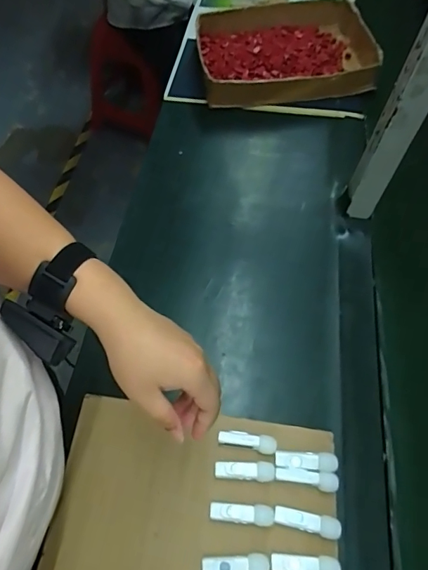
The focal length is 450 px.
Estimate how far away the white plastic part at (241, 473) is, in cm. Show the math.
Edges: (214, 472), (275, 472)
True size ≈ 6.6 cm
Size in pixels = 275 - 214 = 61 px
Distance from the camera = focal length · true size / size in pixels = 450 · 6.6 / 61 = 48.7 cm
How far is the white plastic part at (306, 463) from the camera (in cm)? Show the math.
Edges: (274, 461), (338, 463)
True size ≈ 7.0 cm
Size in pixels = √((338 - 274)² + (463 - 461)²) = 64 px
Distance from the camera = focal length · true size / size in pixels = 450 · 7.0 / 64 = 49.2 cm
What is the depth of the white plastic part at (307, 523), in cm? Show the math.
Edges: (274, 514), (341, 531)
True size ≈ 7.1 cm
Size in pixels = √((341 - 274)² + (531 - 514)²) = 69 px
Distance from the camera = focal length · true size / size in pixels = 450 · 7.1 / 69 = 46.3 cm
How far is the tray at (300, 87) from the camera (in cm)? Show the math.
Edges: (201, 65), (377, 43)
True size ≈ 38.2 cm
Size in pixels = √((377 - 201)² + (65 - 43)²) = 177 px
Distance from the camera = focal length · true size / size in pixels = 450 · 38.2 / 177 = 97.1 cm
